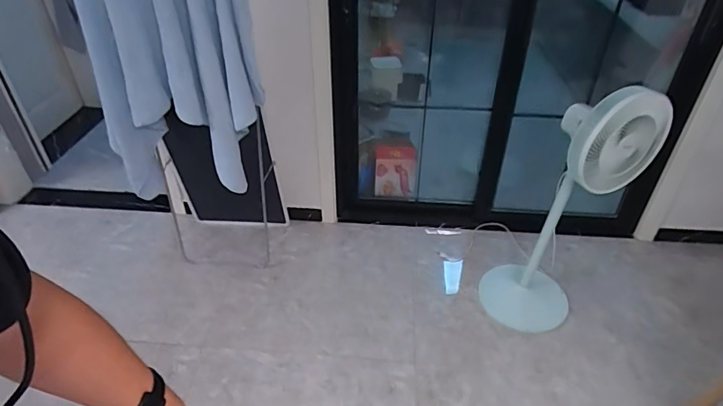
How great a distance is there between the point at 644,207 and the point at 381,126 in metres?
1.42

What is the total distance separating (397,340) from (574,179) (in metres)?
0.87

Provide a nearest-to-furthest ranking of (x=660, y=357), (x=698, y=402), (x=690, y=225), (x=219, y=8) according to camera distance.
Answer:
1. (x=219, y=8)
2. (x=698, y=402)
3. (x=660, y=357)
4. (x=690, y=225)

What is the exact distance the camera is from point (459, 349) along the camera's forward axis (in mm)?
1860

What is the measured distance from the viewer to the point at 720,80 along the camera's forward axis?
81.54 inches

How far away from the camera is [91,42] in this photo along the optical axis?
5.037ft

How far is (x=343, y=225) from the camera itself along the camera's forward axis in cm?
224.5

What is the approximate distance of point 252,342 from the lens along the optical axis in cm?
176.7

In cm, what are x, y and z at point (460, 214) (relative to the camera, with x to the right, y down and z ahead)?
(47.5, 5.4, 223.6)

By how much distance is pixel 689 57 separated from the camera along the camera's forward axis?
2036 millimetres

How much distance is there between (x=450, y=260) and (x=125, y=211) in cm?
167.5

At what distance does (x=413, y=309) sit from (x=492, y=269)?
0.39 metres

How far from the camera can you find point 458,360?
184.4cm

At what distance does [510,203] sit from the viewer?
93.74 inches

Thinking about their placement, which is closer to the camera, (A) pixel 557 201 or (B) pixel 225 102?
(B) pixel 225 102

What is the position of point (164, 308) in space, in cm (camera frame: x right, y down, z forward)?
(-82.4, 44.3, 194.4)

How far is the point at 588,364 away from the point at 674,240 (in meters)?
0.87

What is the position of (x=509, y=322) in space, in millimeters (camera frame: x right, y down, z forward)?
(619, 502, 1947)

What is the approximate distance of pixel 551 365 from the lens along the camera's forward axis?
166.4 cm

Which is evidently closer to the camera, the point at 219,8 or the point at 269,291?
the point at 219,8

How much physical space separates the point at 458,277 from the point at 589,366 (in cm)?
61.1

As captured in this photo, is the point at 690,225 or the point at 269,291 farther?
the point at 690,225

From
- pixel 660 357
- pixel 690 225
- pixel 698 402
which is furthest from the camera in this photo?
pixel 690 225
